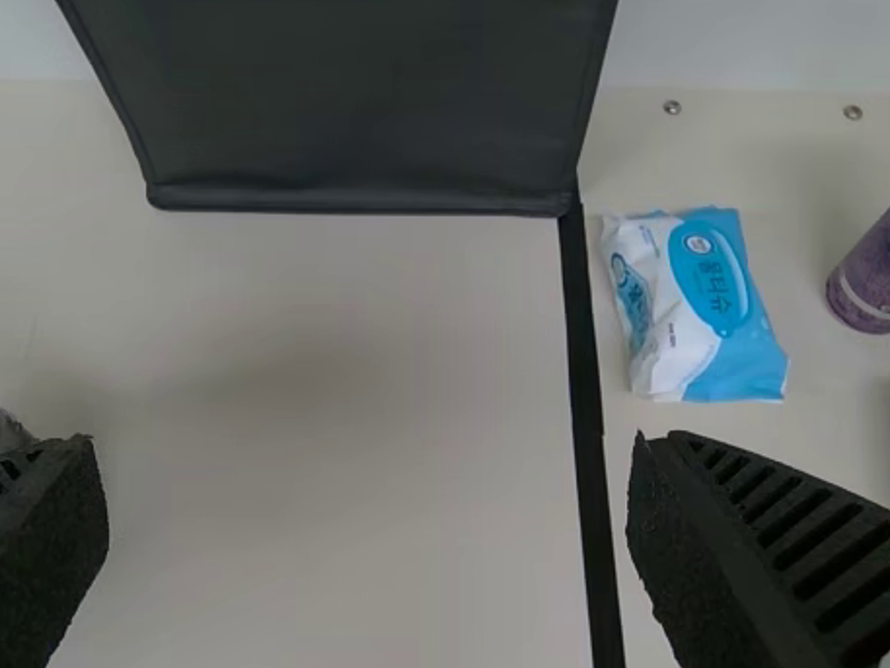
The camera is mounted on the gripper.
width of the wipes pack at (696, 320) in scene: 8.0 centimetres
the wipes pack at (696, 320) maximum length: 11.7 centimetres
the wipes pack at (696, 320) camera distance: 44.0 centimetres
